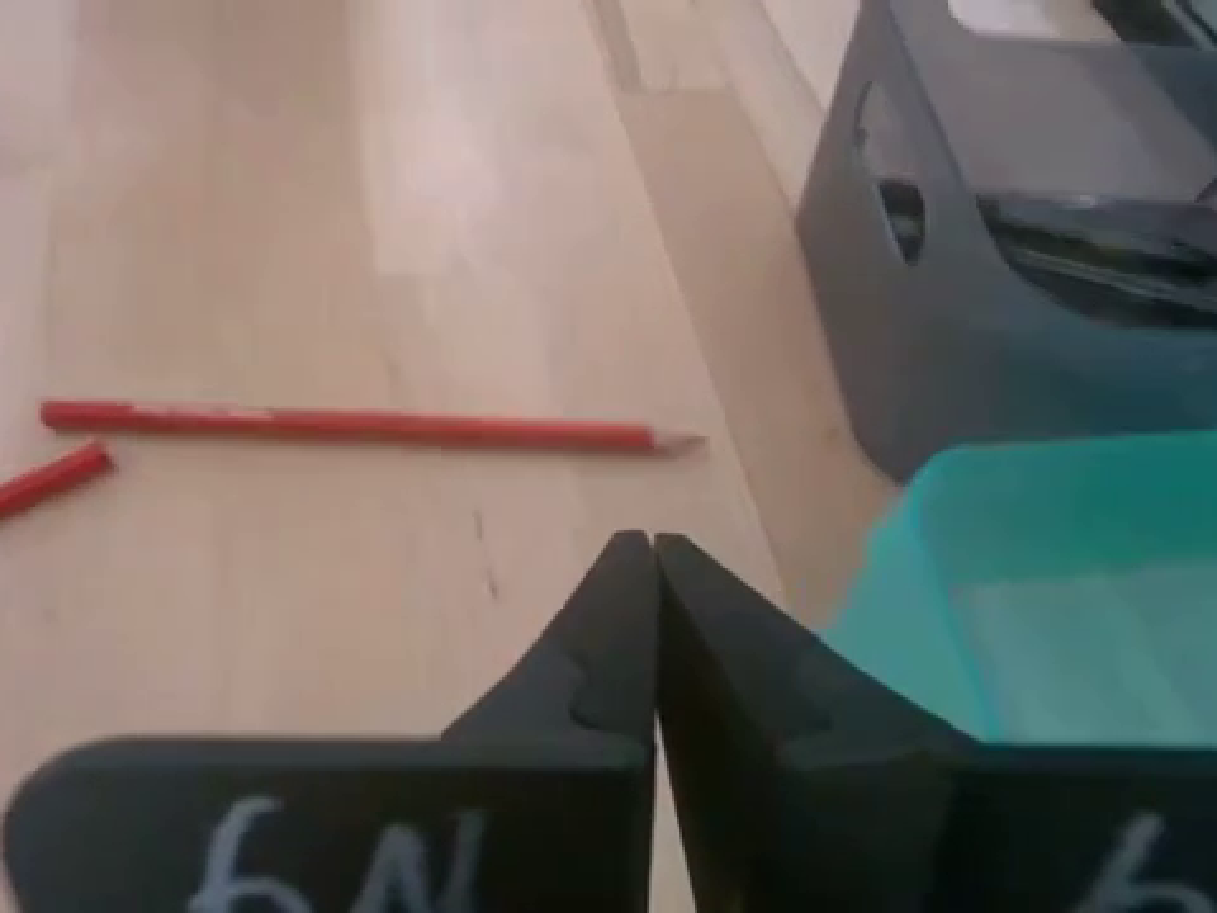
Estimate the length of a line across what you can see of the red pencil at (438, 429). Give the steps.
Actual size ~ 17.6 cm
Edges: (41, 413), (700, 440)
Size in the image = sqrt((700 - 41)**2 + (440 - 413)**2) = 660 px
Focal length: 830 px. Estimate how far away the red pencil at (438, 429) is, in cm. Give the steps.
Distance from the camera = focal length * actual size / size in the image = 830 * 17.6 / 660 = 22.1 cm
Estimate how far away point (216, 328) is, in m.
0.235
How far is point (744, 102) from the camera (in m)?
0.316
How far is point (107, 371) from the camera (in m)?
0.224
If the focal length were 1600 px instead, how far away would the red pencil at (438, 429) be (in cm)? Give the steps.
Distance from the camera = focal length * actual size / size in the image = 1600 * 17.6 / 660 = 42.7 cm
